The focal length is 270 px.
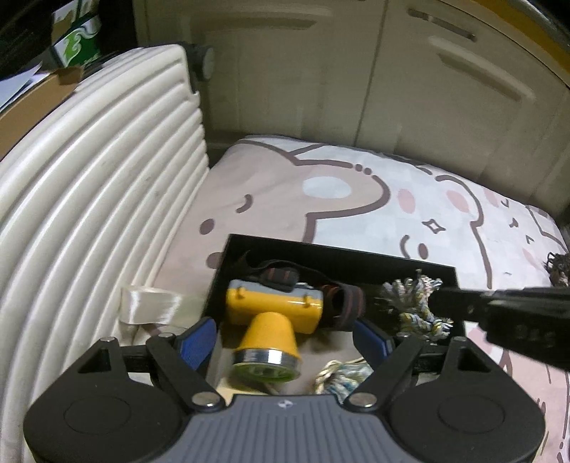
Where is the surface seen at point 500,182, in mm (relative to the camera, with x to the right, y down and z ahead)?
(432, -156, 384)

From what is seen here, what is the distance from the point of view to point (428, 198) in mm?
344

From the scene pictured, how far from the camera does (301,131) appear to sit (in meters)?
0.41

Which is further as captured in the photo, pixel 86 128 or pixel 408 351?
pixel 86 128

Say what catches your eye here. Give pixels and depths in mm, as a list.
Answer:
- bear-print bed [356,199]: 332 mm
- yellow headlamp [271,313]: 196 mm
- white ribbed suitcase [89,199]: 153 mm

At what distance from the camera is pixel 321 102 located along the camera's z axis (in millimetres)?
357

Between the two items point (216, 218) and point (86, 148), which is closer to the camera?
point (86, 148)

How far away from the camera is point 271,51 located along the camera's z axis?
295 mm

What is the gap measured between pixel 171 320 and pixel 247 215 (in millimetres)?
150

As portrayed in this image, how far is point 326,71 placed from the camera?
12.30 inches

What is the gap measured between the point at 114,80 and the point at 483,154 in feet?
1.76

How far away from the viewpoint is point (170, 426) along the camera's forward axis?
4.8 centimetres

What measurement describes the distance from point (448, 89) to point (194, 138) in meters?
0.38

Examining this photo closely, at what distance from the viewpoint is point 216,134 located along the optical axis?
42.6 centimetres

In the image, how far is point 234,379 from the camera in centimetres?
19.0

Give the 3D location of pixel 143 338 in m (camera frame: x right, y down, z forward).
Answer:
(-0.142, 0.077, 0.233)

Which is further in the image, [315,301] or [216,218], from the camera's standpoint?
[216,218]

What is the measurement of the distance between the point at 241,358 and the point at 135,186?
6.87 inches
